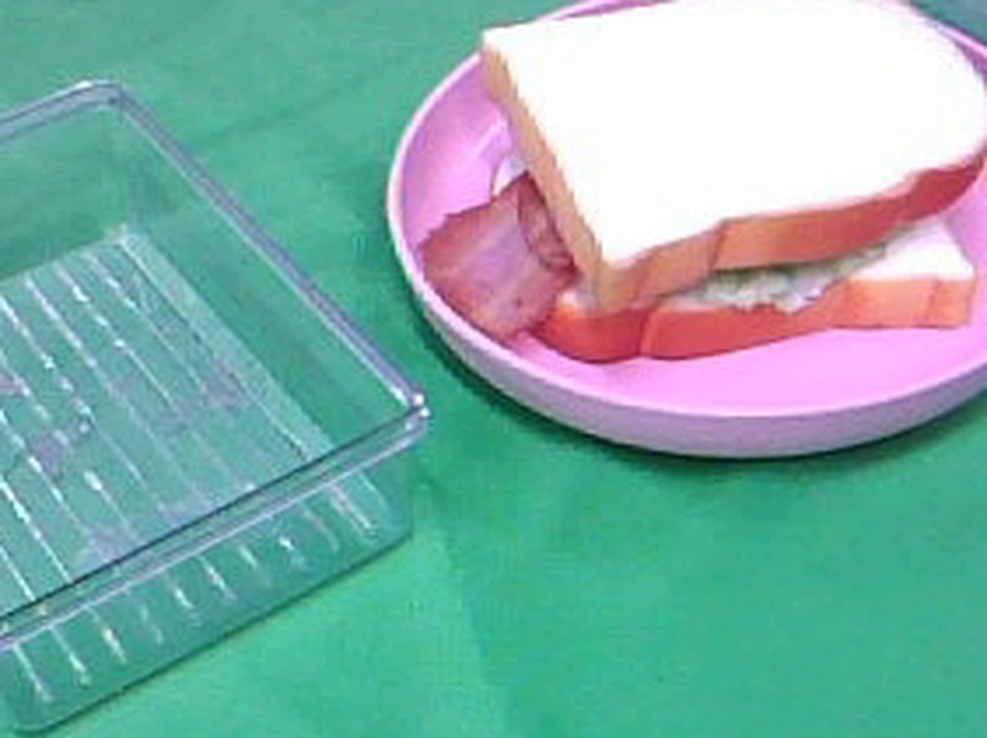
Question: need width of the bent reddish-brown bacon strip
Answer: Roughly 3.8 centimeters

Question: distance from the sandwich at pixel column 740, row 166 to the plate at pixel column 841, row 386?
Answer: Roughly 7.0 centimeters

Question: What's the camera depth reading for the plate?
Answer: Roughly 50.0 centimeters

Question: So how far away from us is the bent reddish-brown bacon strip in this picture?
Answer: Roughly 50.8 centimeters

